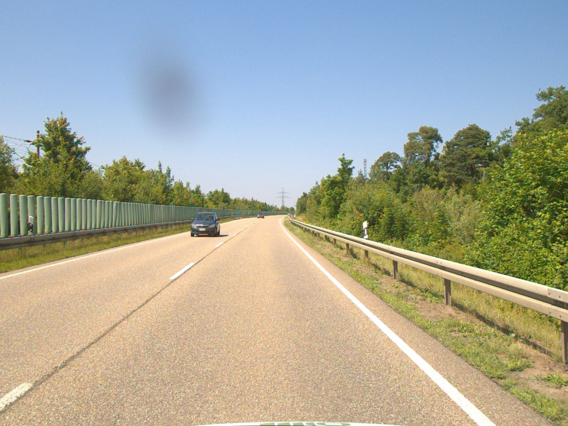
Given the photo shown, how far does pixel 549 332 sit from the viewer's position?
8922 mm

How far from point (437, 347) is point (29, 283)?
354 inches

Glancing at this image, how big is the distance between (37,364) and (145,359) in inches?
41.5

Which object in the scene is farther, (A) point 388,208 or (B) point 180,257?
(A) point 388,208

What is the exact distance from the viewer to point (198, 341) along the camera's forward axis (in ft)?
22.4

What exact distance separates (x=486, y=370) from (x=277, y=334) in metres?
2.58

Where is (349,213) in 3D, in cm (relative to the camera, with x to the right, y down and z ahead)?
(453, 0, 3978)

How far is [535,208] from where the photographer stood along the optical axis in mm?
14216

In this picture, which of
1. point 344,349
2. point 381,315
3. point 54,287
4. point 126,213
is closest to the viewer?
point 344,349

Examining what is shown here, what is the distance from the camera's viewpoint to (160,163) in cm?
5955

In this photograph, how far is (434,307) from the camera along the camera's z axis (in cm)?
995

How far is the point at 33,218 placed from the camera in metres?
17.7

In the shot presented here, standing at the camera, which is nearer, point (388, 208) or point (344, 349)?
point (344, 349)

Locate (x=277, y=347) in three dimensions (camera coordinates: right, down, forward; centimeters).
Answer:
(-7, 147, 659)

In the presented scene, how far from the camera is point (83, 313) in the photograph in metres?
8.53

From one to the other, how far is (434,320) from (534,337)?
4.42 ft

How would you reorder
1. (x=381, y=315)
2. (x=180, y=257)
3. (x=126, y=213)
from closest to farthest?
(x=381, y=315), (x=180, y=257), (x=126, y=213)

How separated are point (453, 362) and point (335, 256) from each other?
1522 centimetres

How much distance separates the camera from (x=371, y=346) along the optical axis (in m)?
6.70

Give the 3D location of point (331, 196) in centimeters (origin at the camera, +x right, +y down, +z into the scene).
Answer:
(435, -149, 5320)

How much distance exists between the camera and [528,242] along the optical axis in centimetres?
1256

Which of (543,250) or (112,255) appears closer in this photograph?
(543,250)

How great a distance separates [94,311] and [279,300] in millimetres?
3143
